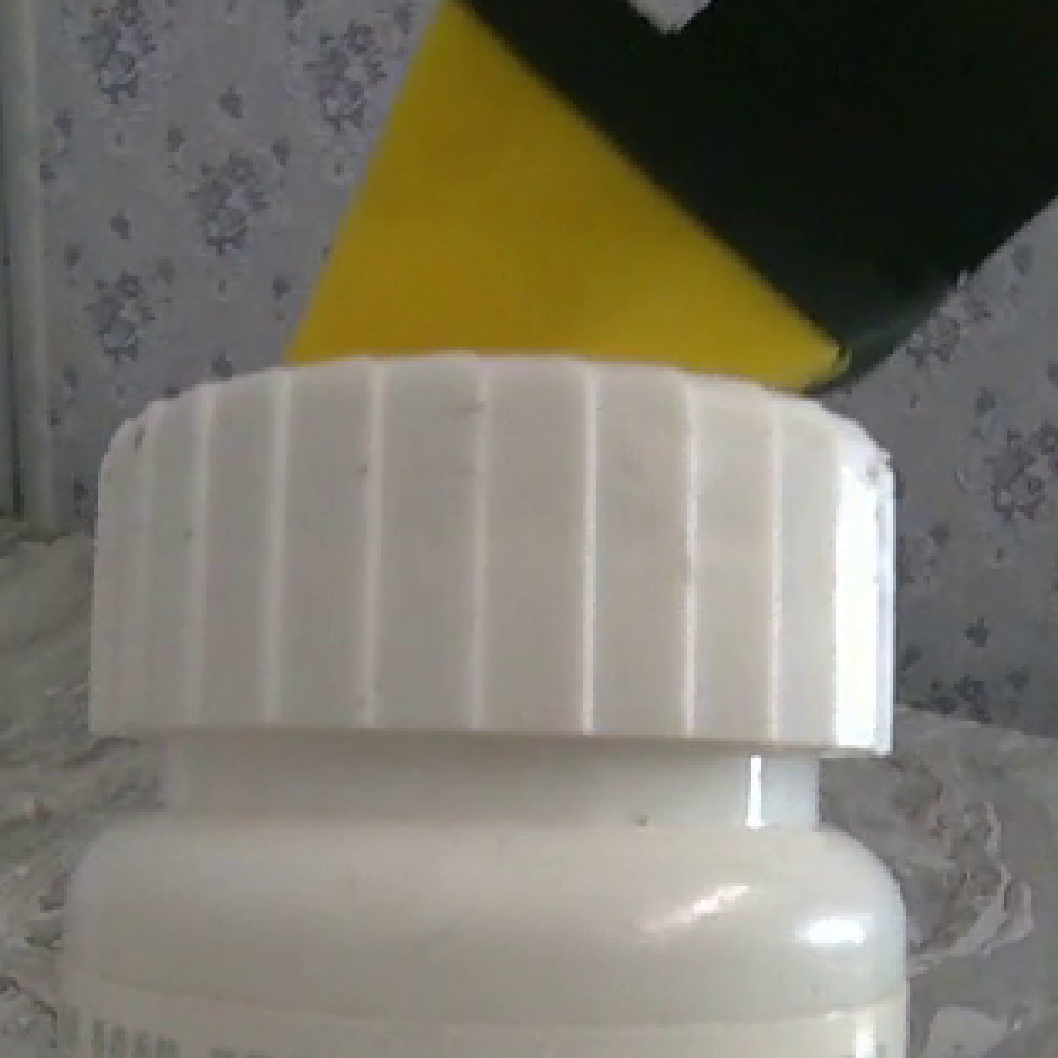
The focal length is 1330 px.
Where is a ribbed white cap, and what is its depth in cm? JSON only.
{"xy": [456, 540], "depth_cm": 5.1}
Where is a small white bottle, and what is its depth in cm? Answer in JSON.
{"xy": [483, 992], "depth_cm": 4.9}
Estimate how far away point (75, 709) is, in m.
0.527
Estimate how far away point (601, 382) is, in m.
0.052
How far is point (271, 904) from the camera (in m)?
0.052
